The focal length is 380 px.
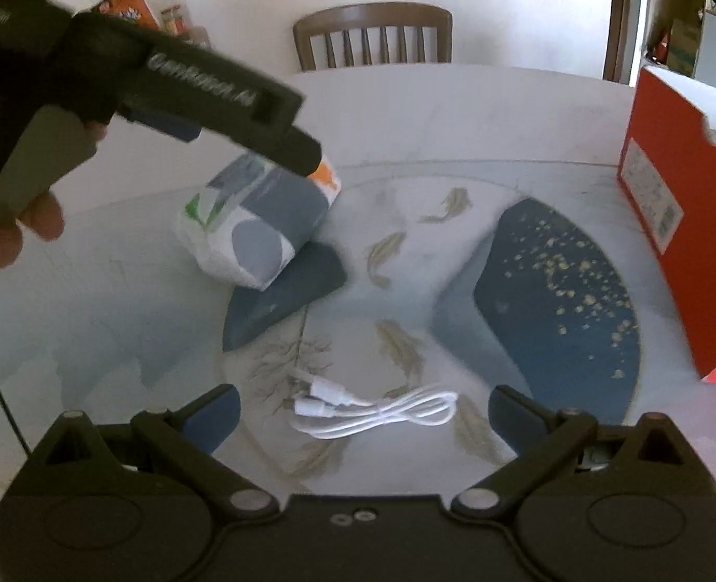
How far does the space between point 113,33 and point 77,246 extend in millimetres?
302

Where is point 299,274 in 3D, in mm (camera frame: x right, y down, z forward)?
(-36, -10, 238)

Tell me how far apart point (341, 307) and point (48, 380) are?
0.711 ft

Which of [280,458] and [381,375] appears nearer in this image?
[280,458]

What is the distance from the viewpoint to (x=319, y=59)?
3.341ft

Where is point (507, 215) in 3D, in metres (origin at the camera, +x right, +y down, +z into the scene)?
(0.104, -0.053, 0.254)

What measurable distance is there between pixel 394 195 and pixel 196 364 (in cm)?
18.1

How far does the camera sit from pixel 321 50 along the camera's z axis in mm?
995

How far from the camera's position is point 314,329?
20.8 centimetres

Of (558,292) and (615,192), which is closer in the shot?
(558,292)

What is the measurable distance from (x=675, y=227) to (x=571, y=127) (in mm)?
203

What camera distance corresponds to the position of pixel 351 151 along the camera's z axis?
1.095 ft

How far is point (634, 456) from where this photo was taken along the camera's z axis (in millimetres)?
58

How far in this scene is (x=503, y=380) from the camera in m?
0.175

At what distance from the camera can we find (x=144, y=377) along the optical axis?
19.8cm

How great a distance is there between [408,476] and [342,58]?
1.182 meters

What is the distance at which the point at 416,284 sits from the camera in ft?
0.728

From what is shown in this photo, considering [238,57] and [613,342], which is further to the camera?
[238,57]

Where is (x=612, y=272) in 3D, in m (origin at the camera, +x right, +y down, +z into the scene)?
(0.163, -0.013, 0.210)

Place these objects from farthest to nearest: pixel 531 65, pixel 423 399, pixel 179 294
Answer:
pixel 531 65 > pixel 179 294 > pixel 423 399

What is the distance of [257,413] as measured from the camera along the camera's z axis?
0.179 meters

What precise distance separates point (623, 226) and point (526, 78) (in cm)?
32.7

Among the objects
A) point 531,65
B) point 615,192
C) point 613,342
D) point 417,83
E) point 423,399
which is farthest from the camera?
point 531,65
